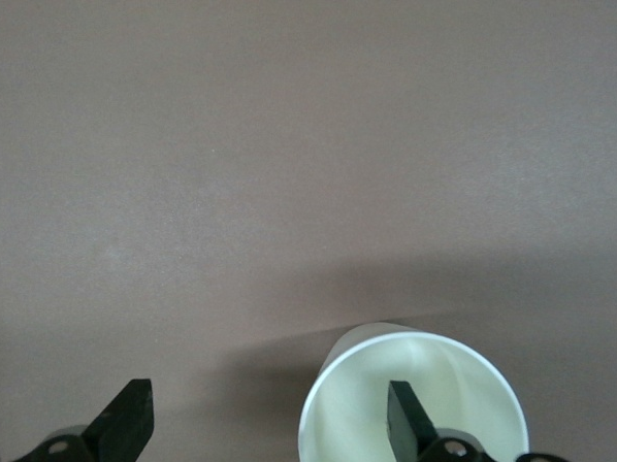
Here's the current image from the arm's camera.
the cup at (464, 394) left/right of gripper = right
viewer distance to the cup at (464, 394) (mm) = 194
